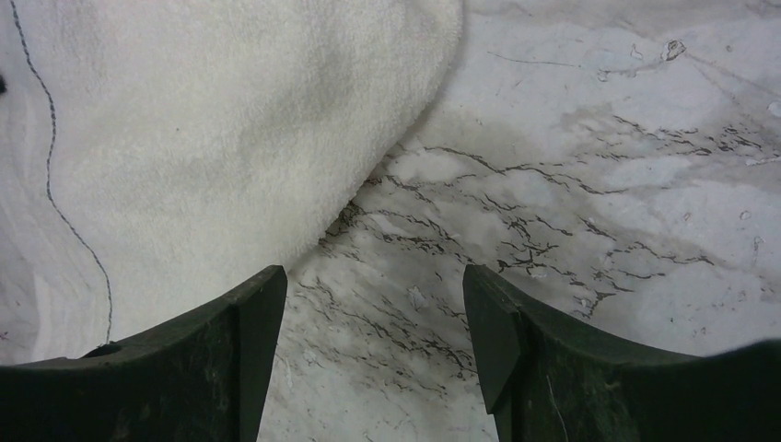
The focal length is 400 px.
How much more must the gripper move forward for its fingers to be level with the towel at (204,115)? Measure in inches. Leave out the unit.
2.6

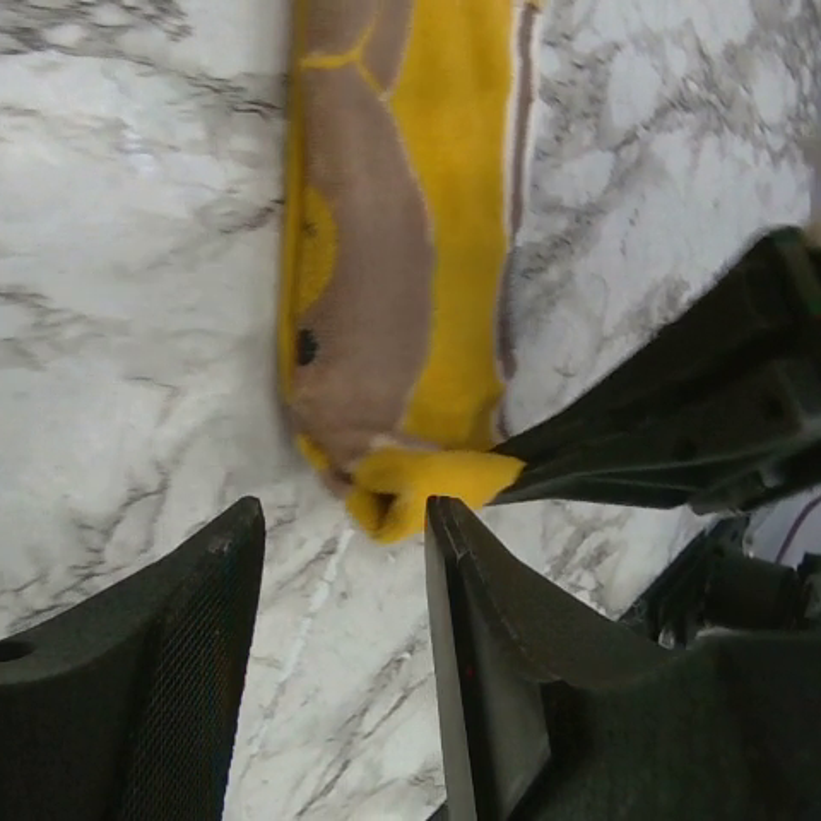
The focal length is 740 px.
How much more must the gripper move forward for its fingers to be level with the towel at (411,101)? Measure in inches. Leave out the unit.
6.9

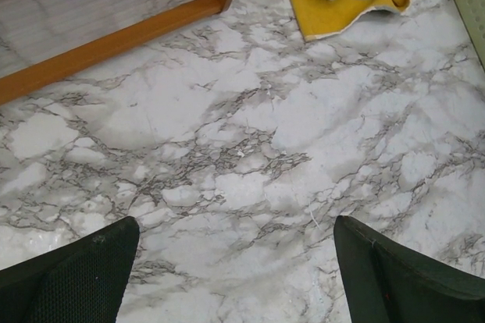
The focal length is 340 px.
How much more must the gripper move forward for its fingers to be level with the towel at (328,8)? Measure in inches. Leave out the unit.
15.3

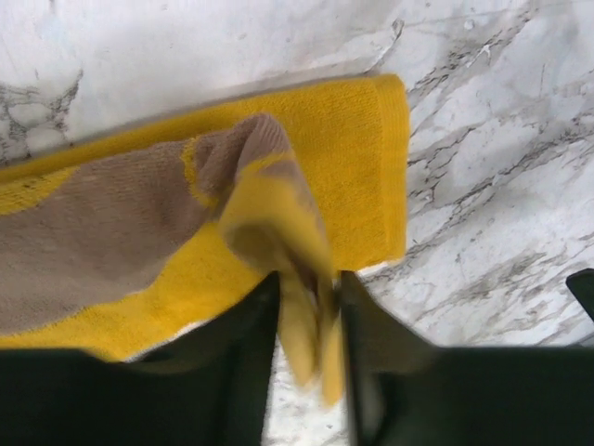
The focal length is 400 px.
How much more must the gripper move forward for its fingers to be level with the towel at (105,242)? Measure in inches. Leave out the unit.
0.6

